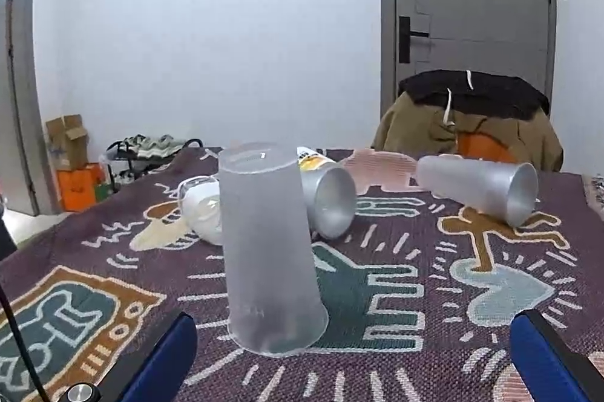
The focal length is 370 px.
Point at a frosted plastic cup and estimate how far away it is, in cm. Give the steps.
Position in the image: (276, 310)
Opposite edges: (224, 252), (311, 246)
Size in pixels = √((311 − 224)² + (252 − 246)²) = 87 px
Actual size ≈ 6.5 cm
Depth = focal length × actual size / size in pixels = 370 × 6.5 / 87 = 27.6 cm
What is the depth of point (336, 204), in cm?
45.8
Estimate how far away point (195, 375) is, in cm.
24.8
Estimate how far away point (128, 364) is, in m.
0.074
